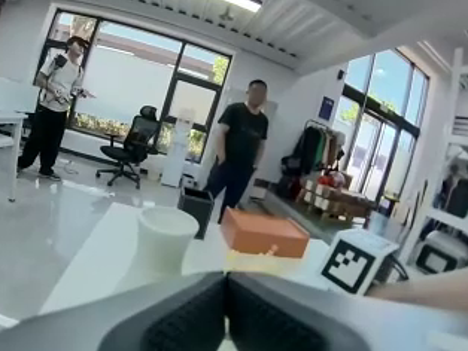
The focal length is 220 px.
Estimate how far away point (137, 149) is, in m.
3.02
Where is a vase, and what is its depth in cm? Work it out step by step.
Pixel: (166, 231)
Edges: (136, 247), (182, 261)
Size in the image = √((182 − 136)² + (261 − 247)²) = 48 px
Physical size ≈ 4.6 cm
Depth = focal length × physical size ÷ size in the image = 220 × 4.6 ÷ 48 = 21.1 cm
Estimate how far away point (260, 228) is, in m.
0.63
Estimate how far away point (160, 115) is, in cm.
393.0
